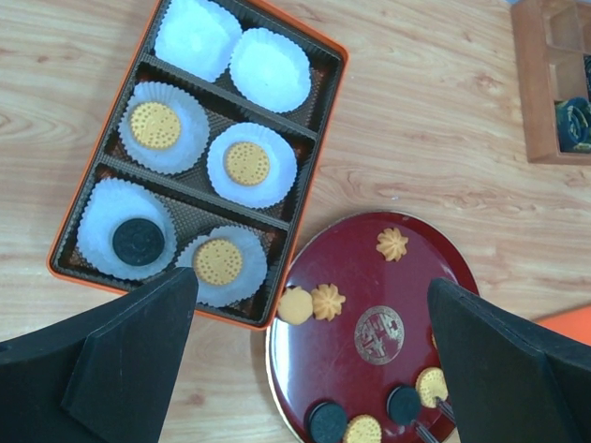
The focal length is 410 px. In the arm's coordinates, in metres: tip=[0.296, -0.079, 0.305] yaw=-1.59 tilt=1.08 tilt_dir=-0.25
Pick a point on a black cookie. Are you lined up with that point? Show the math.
Black cookie: at (138, 241)
Going straight down, the gripper lands at: (199, 285)
Gap right in the picture ≈ -0.062 m
Gap up in the picture ≈ 0.041 m
Picture right, in the arm's axes = (cos(yaw), sin(yaw)) = (cos(-1.59), sin(-1.59)) = (-0.019, -1.000)
Picture up, in the arm's axes = (-sin(yaw), cos(yaw)) = (1.000, -0.019)
Move = gap right × picture right + gap up × picture up = -0.062 × (-0.019, -1.000) + 0.041 × (1.000, -0.019) = (0.042, 0.061) m
New position = tip + move = (0.296, -0.079) + (0.042, 0.061) = (0.338, -0.018) m
Length of the move = √(0.042² + 0.061²) = 0.074 m
Lined up (within 0.02 m)? 0.074 ≥ 0.02, so no
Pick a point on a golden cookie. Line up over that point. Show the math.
Golden cookie: at (431, 386)
Going straight down, the gripper lands at: (199, 285)
Gap right in the picture ≈ 0.286 m
Gap up in the picture ≈ -0.118 m
Picture right, in the arm's axes = (cos(yaw), sin(yaw)) = (cos(-1.59), sin(-1.59)) = (-0.019, -1.000)
Picture up, in the arm's axes = (-sin(yaw), cos(yaw)) = (1.000, -0.019)
Move = gap right × picture right + gap up × picture up = 0.286 × (-0.019, -1.000) + (-0.118) × (1.000, -0.019) = (-0.123, -0.284) m
New position = tip + move = (0.296, -0.079) + (-0.123, -0.284) = (0.173, -0.363) m
Length of the move = √((-0.123)² + (-0.284)²) = 0.309 m
Lined up to begin with (within 0.02 m)? 0.309 ≥ 0.02, so no
